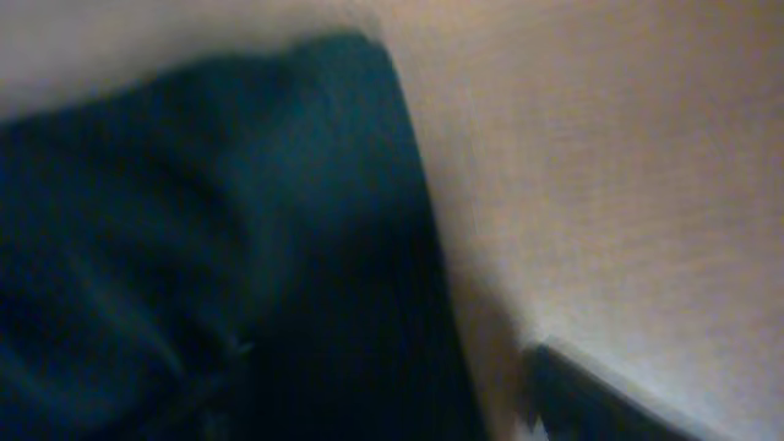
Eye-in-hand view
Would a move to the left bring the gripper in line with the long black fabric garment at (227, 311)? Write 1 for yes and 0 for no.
1
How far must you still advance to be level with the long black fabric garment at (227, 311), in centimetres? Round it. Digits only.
1
